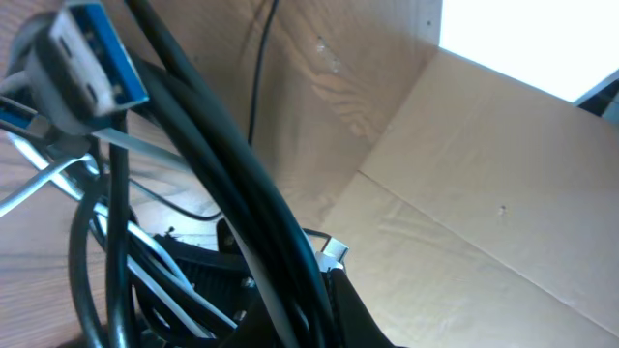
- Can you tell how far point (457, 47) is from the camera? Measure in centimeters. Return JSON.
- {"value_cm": 83.3}
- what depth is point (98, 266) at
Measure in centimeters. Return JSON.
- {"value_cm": 29.8}
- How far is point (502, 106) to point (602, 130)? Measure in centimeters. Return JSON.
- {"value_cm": 21.6}
